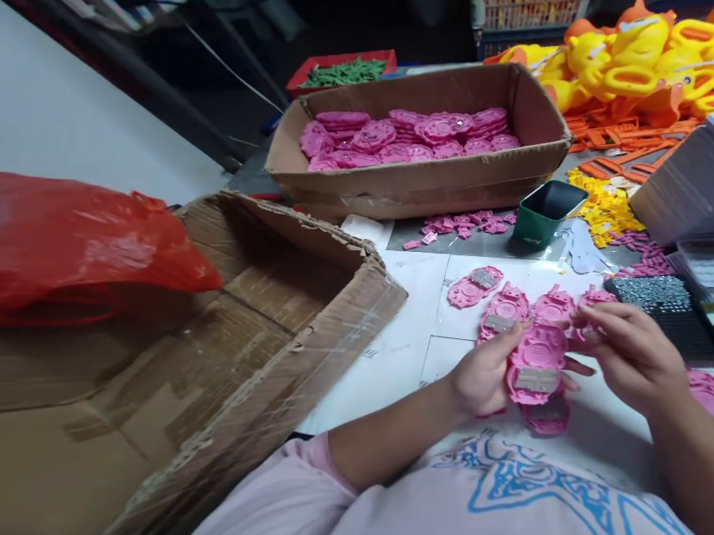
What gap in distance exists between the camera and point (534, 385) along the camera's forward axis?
0.201m

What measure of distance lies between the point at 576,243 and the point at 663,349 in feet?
0.855

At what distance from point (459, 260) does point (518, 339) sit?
22.1 centimetres

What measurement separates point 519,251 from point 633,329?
24.1 cm

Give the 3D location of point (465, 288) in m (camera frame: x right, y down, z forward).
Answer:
(0.157, 0.041, 0.367)

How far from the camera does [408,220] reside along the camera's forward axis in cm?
47.9

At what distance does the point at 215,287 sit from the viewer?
42.1 cm

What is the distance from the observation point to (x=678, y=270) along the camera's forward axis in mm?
246

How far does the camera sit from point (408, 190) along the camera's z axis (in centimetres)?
39.0

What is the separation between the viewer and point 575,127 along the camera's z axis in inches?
16.46

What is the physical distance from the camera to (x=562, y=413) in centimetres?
23.9

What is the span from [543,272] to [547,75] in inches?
24.92

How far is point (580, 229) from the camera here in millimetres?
338

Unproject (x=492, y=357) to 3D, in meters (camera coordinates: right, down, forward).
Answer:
(0.110, 0.099, 0.200)

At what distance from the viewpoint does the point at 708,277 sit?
0.215m

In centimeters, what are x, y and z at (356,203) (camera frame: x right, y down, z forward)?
(0.2, -13.1, 43.5)
